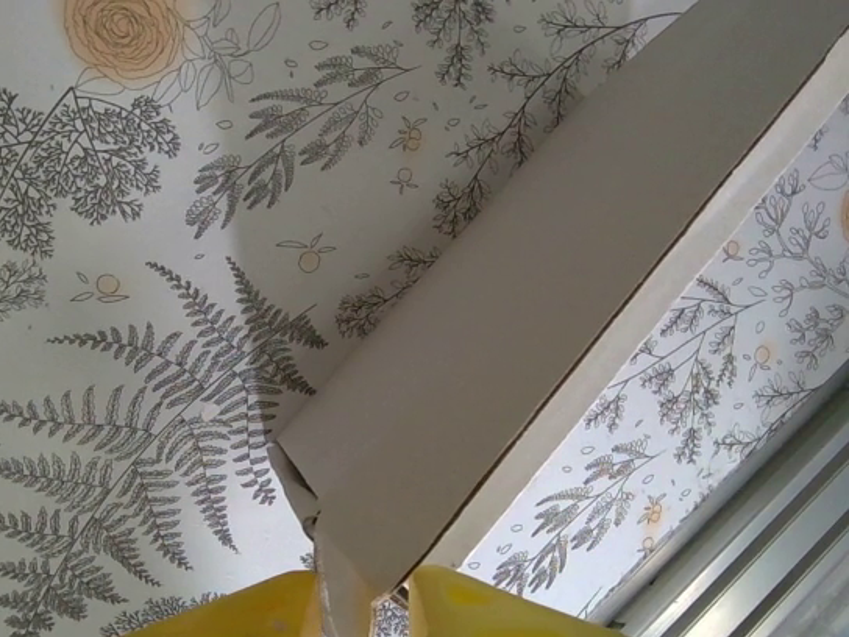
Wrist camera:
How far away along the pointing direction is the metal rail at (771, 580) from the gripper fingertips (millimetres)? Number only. 163
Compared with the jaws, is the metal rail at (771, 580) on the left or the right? right
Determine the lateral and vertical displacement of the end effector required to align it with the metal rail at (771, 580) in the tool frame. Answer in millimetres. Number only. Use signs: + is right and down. (211, 157)
